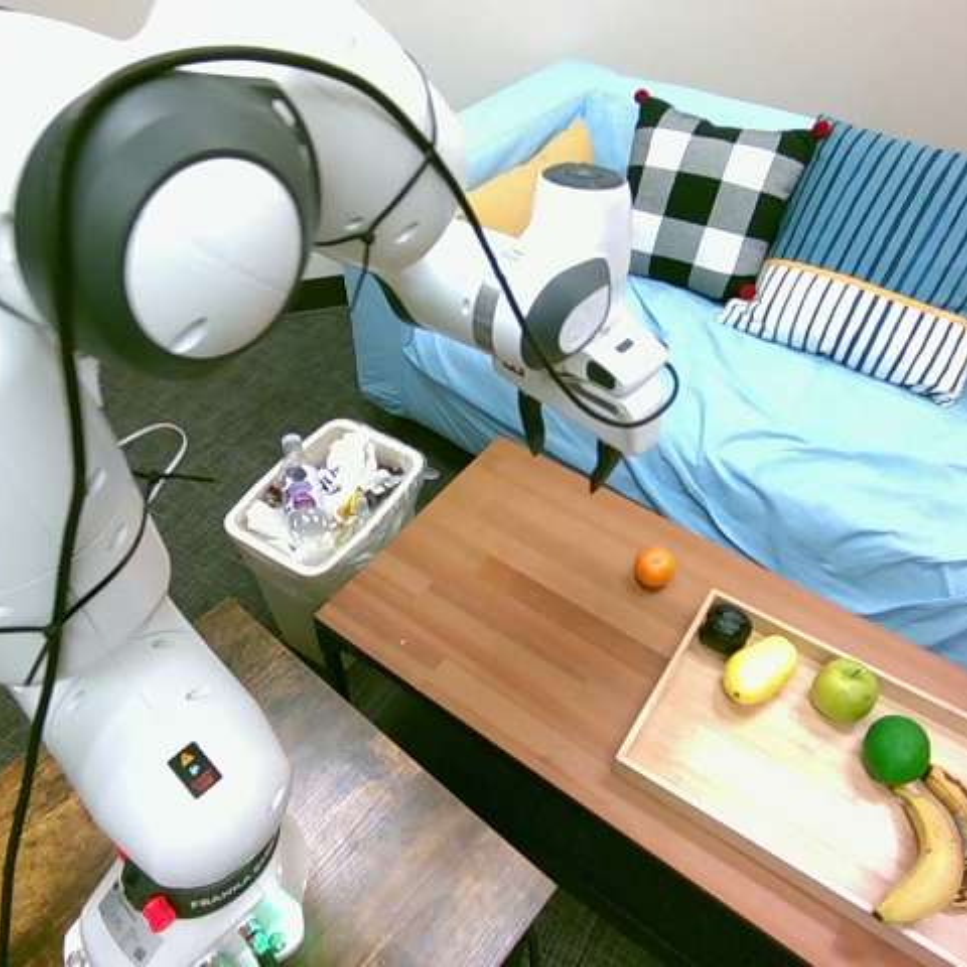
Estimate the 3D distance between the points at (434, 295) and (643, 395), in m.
0.220
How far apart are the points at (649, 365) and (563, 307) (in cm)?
14.5
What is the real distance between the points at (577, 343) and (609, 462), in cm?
21.7
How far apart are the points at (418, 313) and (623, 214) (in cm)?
18.9
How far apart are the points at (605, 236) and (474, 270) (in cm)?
11.3
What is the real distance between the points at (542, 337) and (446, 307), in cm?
8.9
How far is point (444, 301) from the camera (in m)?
0.665
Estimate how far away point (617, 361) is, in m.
0.720
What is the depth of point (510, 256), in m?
0.635
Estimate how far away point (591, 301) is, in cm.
64.6
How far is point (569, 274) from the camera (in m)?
0.624
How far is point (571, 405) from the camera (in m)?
0.818
